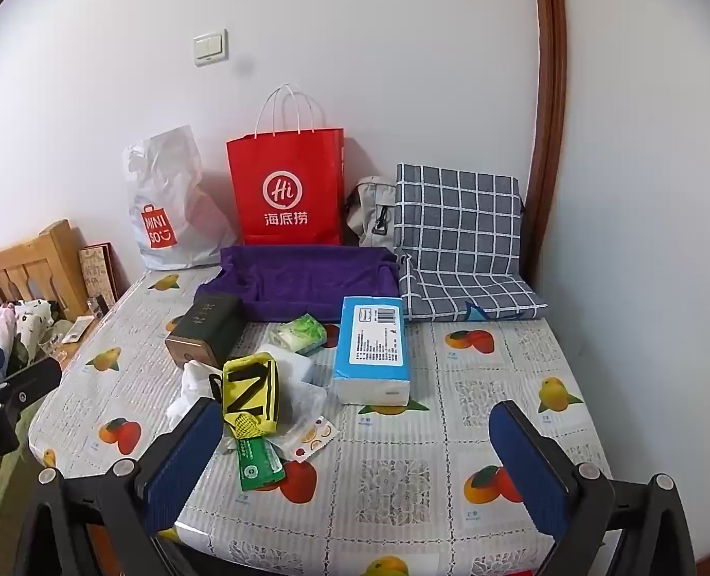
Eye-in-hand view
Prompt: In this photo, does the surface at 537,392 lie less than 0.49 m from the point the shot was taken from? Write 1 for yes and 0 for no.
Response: 1

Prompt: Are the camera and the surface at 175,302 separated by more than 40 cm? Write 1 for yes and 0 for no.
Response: 1

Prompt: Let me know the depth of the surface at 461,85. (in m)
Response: 0.60

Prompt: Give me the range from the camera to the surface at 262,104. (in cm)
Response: 64

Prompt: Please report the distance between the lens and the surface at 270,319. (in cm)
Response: 51

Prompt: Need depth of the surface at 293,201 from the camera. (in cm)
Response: 64

